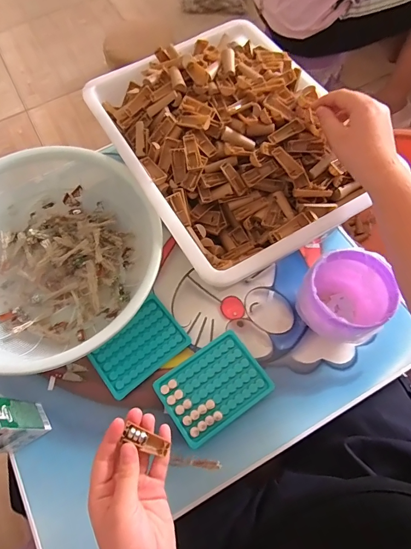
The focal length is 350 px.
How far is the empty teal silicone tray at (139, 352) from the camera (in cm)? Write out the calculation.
Opposite edges: (100, 377), (173, 317)
True span ≈ 13.6 cm
Apparent span = √((173 − 100)² + (377 − 317)²) = 94 px
Depth = focal length × true span ÷ apparent span = 350 × 13.6 ÷ 94 = 50.6 cm
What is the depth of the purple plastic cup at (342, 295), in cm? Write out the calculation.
Opposite edges: (296, 298), (401, 298)
True span ≈ 14.5 cm
Apparent span = 401 − 296 = 105 px
Depth = focal length × true span ÷ apparent span = 350 × 14.5 ÷ 105 = 48.3 cm
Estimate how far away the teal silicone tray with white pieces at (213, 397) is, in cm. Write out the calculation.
Opposite edges: (170, 418), (255, 359)
True span ≈ 13.3 cm
Apparent span = √((255 − 170)² + (418 − 359)²) = 103 px
Depth = focal length × true span ÷ apparent span = 350 × 13.3 ÷ 103 = 45.2 cm
